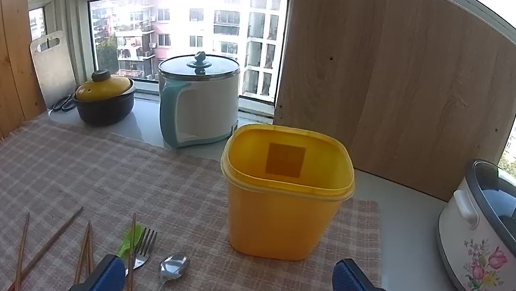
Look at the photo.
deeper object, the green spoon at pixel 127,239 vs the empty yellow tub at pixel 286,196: the green spoon
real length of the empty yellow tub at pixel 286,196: 7 inches
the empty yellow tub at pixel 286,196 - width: 5 inches
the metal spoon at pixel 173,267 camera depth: 13 inches
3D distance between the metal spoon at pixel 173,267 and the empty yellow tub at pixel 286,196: 7 inches
